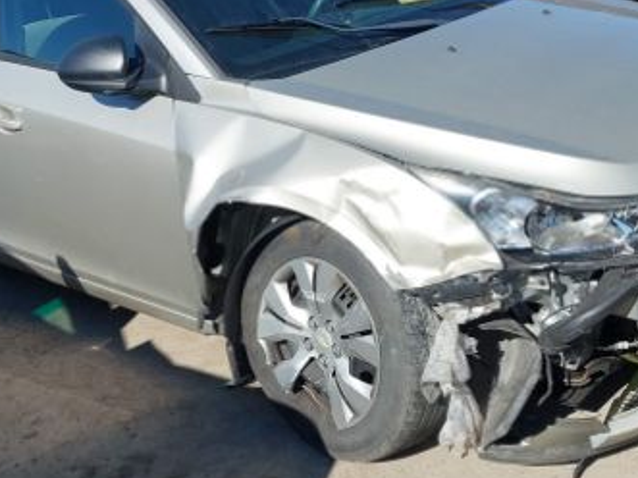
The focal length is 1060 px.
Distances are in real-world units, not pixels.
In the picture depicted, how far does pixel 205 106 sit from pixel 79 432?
4.04ft

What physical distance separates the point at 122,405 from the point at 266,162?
120 centimetres

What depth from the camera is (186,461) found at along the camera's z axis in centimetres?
343

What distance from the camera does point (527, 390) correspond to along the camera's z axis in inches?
110

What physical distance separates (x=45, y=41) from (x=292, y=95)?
49.8 inches

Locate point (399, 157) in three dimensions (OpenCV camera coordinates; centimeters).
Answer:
(22, -22, 288)

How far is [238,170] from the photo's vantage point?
321 centimetres

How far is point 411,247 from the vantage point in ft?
9.20

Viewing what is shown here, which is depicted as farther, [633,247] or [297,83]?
[297,83]

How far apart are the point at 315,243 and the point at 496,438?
74 centimetres

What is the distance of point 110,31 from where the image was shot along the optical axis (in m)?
3.67

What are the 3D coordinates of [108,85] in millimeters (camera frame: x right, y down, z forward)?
(-668, -488, 3366)

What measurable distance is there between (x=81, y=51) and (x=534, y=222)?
1.56 metres

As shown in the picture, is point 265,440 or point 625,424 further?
point 265,440

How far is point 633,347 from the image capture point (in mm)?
2850

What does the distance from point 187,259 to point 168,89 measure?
56 centimetres

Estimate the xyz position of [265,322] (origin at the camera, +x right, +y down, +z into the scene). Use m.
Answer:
(-0.17, 0.26, 3.28)

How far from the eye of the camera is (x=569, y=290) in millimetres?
2761

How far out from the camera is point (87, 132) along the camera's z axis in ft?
12.1

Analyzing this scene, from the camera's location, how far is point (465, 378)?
2838 millimetres
